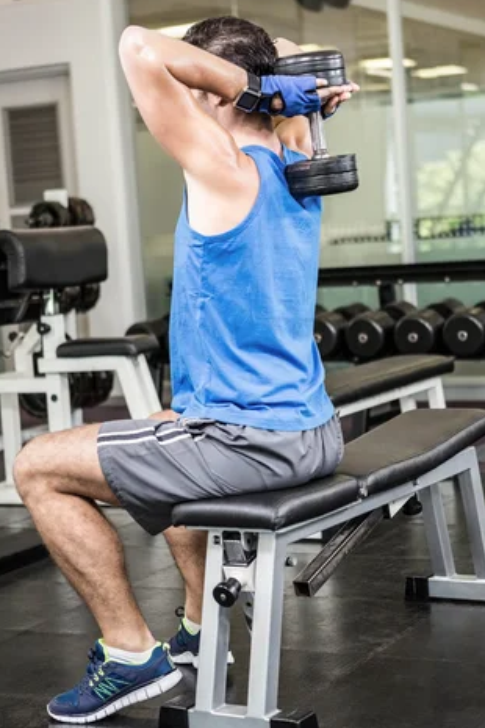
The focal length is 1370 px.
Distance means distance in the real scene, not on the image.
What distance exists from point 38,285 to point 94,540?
2016 millimetres

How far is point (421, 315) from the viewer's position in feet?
19.2

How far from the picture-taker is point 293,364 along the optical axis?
249 centimetres

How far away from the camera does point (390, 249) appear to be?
275 inches

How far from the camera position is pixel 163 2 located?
291 inches

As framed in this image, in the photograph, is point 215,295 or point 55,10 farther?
point 55,10

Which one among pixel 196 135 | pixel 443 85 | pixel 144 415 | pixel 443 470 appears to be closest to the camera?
pixel 196 135

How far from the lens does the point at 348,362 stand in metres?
6.75

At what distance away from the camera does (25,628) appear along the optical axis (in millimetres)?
3332

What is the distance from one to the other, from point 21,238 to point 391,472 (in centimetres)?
209

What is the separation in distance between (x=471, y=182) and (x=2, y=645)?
4.22m

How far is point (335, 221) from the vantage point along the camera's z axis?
23.3 ft

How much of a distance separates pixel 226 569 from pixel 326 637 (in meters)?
0.71

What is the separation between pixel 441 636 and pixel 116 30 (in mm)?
5178

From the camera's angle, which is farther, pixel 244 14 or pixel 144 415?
pixel 244 14

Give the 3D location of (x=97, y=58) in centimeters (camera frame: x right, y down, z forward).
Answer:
(-79, -167, 745)

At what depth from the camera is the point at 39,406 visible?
5.87 meters

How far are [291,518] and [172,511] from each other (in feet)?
0.77

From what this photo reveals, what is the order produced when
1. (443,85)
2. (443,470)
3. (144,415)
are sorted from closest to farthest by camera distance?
(443,470)
(144,415)
(443,85)

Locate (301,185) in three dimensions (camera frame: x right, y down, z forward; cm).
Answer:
(11, -32, 245)

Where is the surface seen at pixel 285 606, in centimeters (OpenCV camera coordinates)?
(11, 59, 336)

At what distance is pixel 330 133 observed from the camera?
706 cm

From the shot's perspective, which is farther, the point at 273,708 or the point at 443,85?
the point at 443,85
